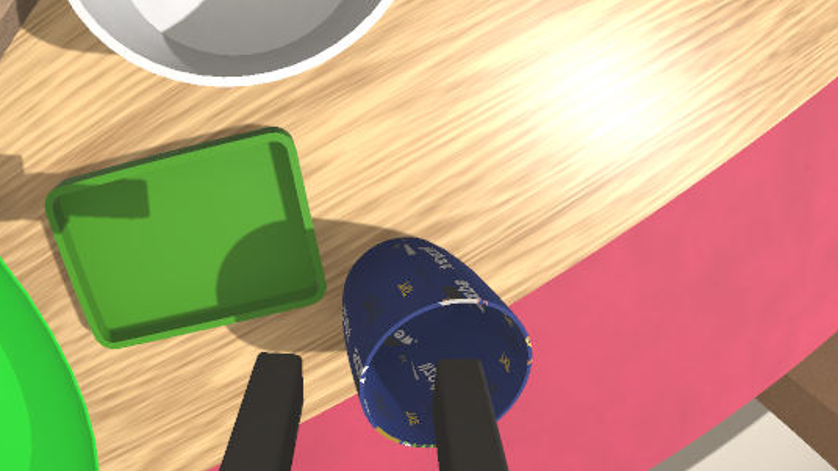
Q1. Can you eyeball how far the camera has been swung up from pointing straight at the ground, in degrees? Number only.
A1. 27

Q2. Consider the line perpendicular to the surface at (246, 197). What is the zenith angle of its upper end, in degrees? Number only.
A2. 0

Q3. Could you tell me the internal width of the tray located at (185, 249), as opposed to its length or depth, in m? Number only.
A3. 0.058

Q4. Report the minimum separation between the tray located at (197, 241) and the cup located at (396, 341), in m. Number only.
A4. 0.007

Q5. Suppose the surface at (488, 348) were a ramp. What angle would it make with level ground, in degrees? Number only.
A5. 87

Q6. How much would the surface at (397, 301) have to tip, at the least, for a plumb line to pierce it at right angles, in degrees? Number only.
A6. 90

